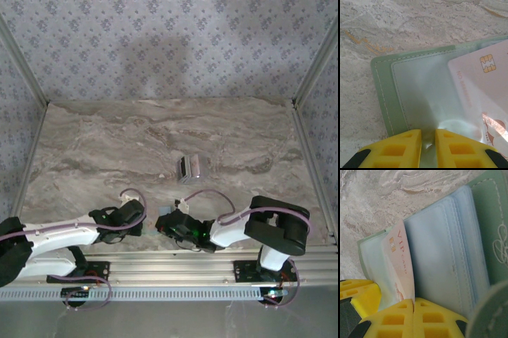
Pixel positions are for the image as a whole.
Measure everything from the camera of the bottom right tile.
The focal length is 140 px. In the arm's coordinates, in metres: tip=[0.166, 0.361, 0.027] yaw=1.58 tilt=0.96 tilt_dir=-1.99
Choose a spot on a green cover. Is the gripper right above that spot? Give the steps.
Green cover: at (495, 222)
Where the gripper would land: (427, 300)
Error right in the picture ≈ 0.044 m
Error up in the picture ≈ 0.052 m
Picture right, in the arm's axes = (cos(yaw), sin(yaw)) = (cos(1.58), sin(1.58)) = (-0.009, 1.000)
Picture up, in the arm's axes = (-sin(yaw), cos(yaw)) = (-1.000, -0.009)
Move = error right × picture right + error up × picture up = 0.044 × (-0.009, 1.000) + 0.052 × (-1.000, -0.009) = (-0.052, 0.044) m
New position = tip + move = (0.166, 0.361) + (-0.052, 0.044) = (0.114, 0.405) m
Distance to move = √((-0.052)² + 0.044²) = 0.068 m
Lined up (within 0.02 m)? 0.068 ≥ 0.02, so no
